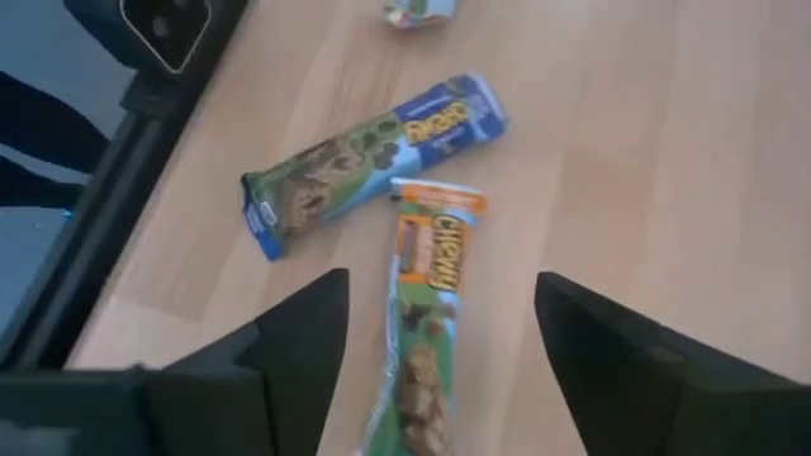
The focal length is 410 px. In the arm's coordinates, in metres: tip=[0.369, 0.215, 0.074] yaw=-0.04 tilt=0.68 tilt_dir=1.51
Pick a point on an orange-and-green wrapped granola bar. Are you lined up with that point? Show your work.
Orange-and-green wrapped granola bar: pixel (425, 317)
Where the gripper would land if lowered vertically: (429, 320)
Offset right in the picture: about -0.002 m
Offset up in the picture: about 0.001 m
Picture right, in the arm's axes = (cos(yaw), sin(yaw)) = (cos(-0.04), sin(-0.04)) = (0.999, -0.040)
Picture up, in the arm's axes = (-sin(yaw), cos(yaw)) = (0.040, 0.999)
Move = offset right * picture right + offset up * picture up = -0.002 * (0.999, -0.040) + 0.001 * (0.040, 0.999) = (-0.002, 0.001) m
Goal = tip + move = (0.369, 0.215) + (-0.002, 0.001) = (0.367, 0.216) m
Distance to move = sqrt((-0.002)^2 + 0.001^2) = 0.002 m
Lined up (within 0.02 m)? 0.002 < 0.02, so yes
